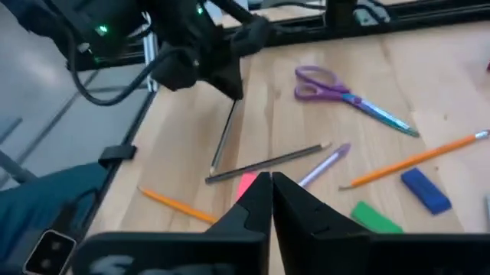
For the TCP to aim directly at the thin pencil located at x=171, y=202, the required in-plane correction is 10.5 cm to the left and 12.9 cm down.
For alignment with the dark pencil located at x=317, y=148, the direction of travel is right.
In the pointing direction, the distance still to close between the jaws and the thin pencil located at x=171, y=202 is 16.6 cm.
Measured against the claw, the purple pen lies right.
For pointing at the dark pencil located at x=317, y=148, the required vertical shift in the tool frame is down.
